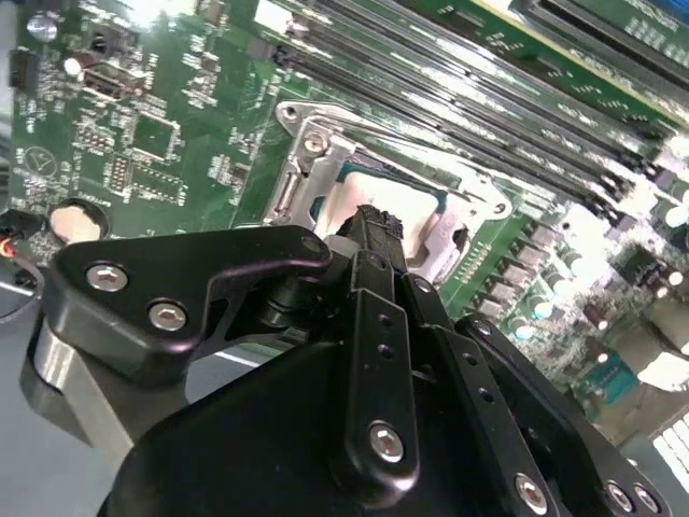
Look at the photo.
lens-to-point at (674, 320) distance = 191 millimetres
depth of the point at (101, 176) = 173 millimetres
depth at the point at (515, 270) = 188 millimetres
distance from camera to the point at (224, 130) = 163 millimetres
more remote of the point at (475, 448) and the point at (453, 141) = the point at (453, 141)
